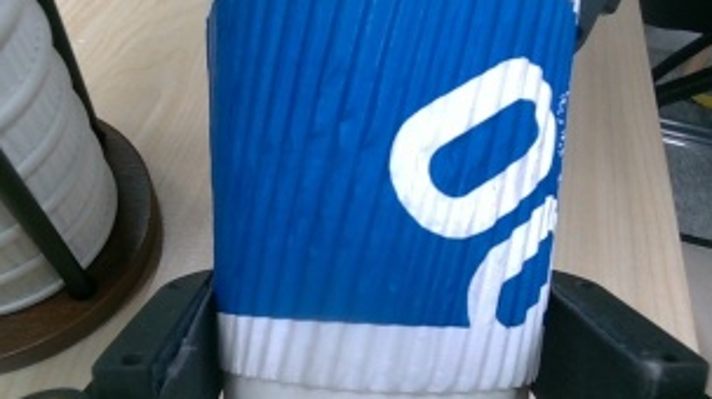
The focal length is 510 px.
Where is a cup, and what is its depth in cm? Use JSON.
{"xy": [391, 92], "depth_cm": 6.1}
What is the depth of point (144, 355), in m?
0.064
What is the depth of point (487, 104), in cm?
6.2
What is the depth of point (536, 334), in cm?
7.3
